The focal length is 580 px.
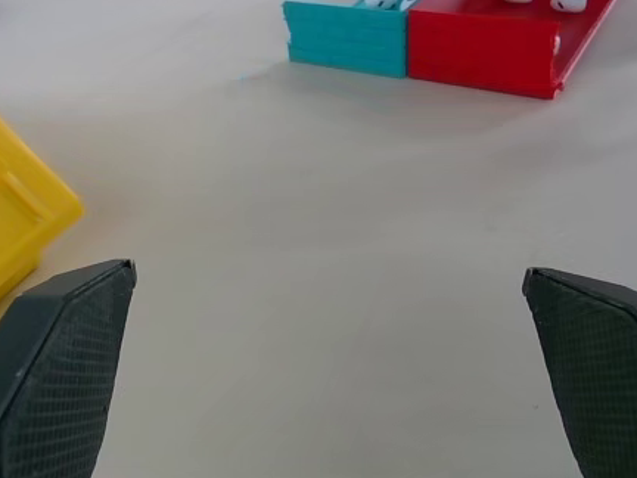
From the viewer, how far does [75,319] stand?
74mm

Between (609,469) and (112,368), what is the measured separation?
0.072 meters

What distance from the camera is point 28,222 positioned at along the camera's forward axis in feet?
0.764

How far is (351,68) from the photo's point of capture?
0.347 meters

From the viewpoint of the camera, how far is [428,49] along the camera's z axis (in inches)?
12.30

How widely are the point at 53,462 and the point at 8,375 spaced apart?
0.012 metres

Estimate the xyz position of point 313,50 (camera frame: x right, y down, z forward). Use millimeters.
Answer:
(-4, -114, 356)

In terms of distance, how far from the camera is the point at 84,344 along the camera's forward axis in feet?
0.248

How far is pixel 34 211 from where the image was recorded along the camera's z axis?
0.758 ft

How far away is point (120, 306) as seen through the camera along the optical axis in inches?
3.65

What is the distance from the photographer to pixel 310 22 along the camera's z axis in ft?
1.123

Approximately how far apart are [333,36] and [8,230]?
0.208 meters

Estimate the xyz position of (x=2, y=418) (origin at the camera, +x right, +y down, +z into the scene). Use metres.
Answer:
(-0.032, 0.018, 0.057)

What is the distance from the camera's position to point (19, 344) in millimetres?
66

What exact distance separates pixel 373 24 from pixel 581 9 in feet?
0.435

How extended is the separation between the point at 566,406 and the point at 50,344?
0.075 metres

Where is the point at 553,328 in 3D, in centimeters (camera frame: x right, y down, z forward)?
(3.8, 1.5, 9.7)
